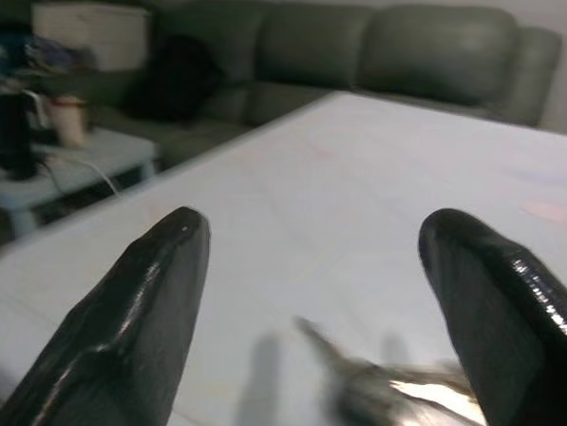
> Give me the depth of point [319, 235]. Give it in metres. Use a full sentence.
The depth of point [319, 235] is 0.333 m.
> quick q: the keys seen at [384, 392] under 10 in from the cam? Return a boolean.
true
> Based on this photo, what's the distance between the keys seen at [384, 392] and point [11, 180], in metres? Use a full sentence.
The keys seen at [384, 392] and point [11, 180] are 1.123 m apart.
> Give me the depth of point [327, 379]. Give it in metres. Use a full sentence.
From where the picture was taken, point [327, 379] is about 0.206 m away.
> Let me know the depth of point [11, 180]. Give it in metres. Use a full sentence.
The depth of point [11, 180] is 1.009 m.
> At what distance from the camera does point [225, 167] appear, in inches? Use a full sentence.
Seen from the camera, point [225, 167] lies at a depth of 17.5 in.
